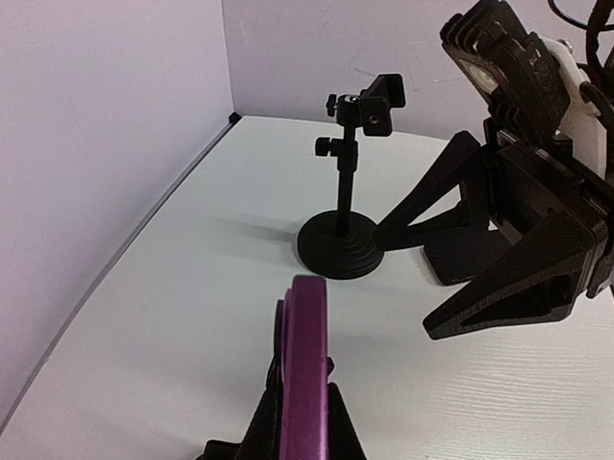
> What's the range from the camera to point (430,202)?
17.9 centimetres
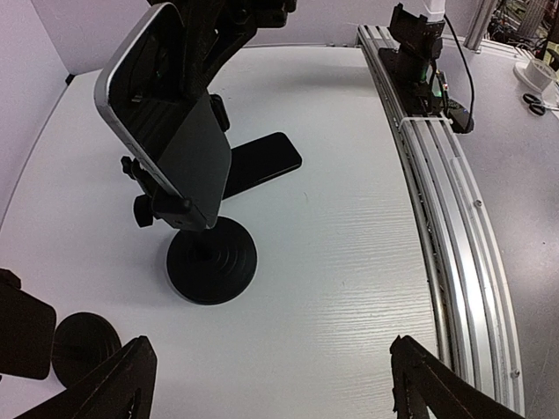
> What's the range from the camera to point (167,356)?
30.4 centimetres
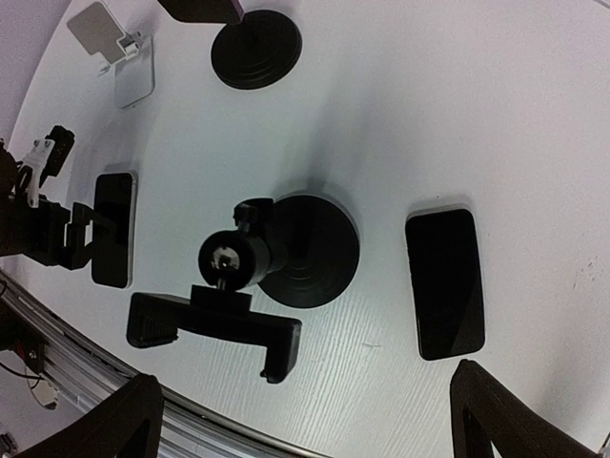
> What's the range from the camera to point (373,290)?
31.6 centimetres
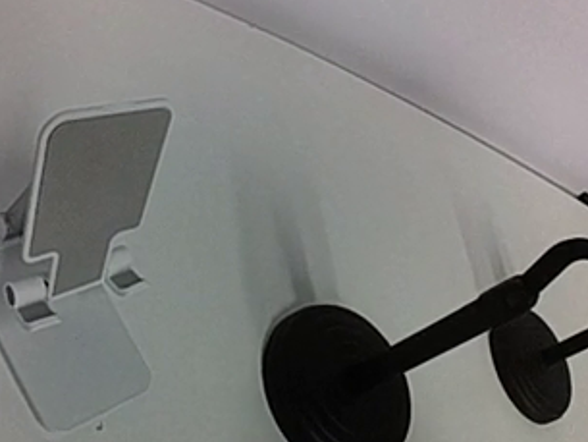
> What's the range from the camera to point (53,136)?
22.5 centimetres
